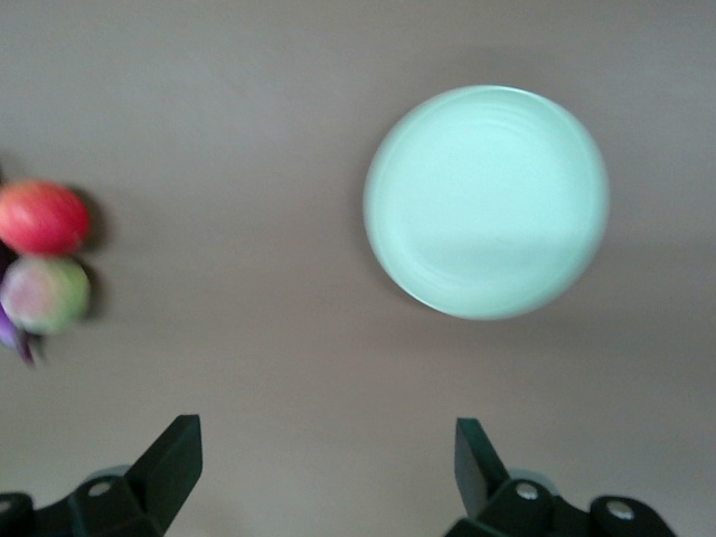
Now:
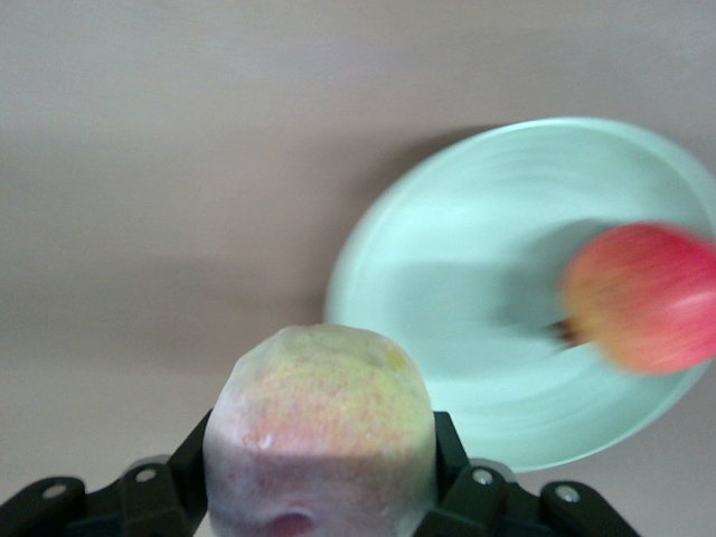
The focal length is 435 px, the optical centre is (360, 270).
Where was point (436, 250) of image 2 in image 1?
[439, 170]
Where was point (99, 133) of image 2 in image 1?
[252, 113]
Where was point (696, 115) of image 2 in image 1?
[583, 86]
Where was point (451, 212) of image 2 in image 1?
[446, 147]
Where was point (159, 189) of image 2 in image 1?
[281, 142]
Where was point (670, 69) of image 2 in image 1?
[564, 62]
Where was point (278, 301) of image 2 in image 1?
[346, 209]
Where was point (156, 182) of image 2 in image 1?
[280, 139]
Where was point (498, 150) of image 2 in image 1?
[469, 108]
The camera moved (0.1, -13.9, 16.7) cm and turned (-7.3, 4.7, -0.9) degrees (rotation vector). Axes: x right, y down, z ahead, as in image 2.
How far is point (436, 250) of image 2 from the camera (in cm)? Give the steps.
Match in image 1: (439, 170)
Lens distortion: small
Without the rotation = (439, 170) rotated by (7.3, -4.7, 0.9) degrees = (407, 112)
Parallax in y = 112 - 250 = -138 px
Pixels from centre = 112 - 270 = -158 px
Depth = (focal length * move down - pixels from centre * move ahead) / parallax = (435 * (-13.9) - (-158) * 16.7) / (-138) = (-6046.5 - (-2638.6)) / (-138) = -3407.9 / (-138) = 24.7 cm
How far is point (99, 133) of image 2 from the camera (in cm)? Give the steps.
Match in image 1: (252, 113)
Lens distortion: small
Without the rotation = (252, 113) rotated by (7.3, -4.7, 0.9) degrees = (209, 40)
Parallax in x = 209 - 99 = 110 px
Pixels from centre = 209 - 360 = -151 px
Depth = (focal length * move right - pixels from centre * move ahead) / parallax = (435 * 0.1 - (-151) * 16.7) / 110 = (43.5 - (-2521.7)) / 110 = 2565.2 / 110 = 23.3 cm
